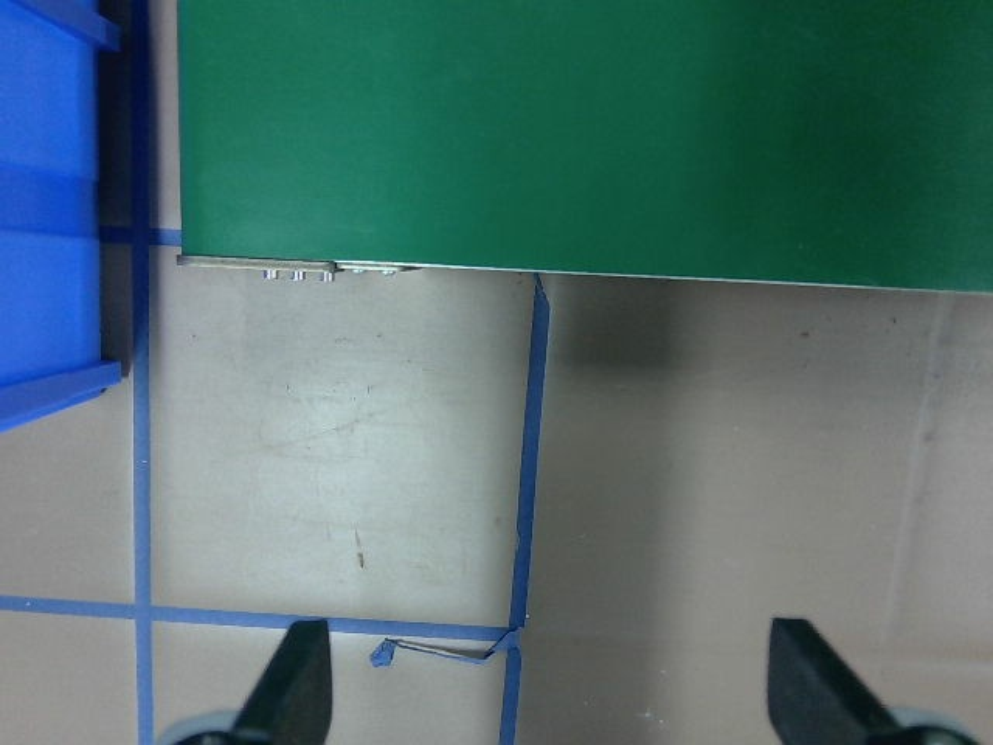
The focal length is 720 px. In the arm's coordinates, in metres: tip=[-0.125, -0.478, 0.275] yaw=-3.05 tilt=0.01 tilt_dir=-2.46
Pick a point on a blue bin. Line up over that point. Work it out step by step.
Blue bin: at (53, 368)
Where the gripper would land: (521, 418)
Gap right in the image ~ -0.250 m
Gap up in the image ~ 0.043 m
Image right, in the arm's axes = (cos(yaw), sin(yaw)) = (cos(-3.05), sin(-3.05)) = (-0.996, -0.091)
Image up, in the arm's axes = (-sin(yaw), cos(yaw)) = (0.091, -0.996)
Move = gap right * image right + gap up * image up = -0.250 * (-0.996, -0.091) + 0.043 * (0.091, -0.996) = (0.253, -0.020) m
Goal = tip + move = (-0.125, -0.478) + (0.253, -0.020) = (0.128, -0.498) m
Distance to move = sqrt(0.253**2 + (-0.020)**2) = 0.254 m
Lined up to begin with (within 0.02 m)? 0.254 >= 0.02, so no
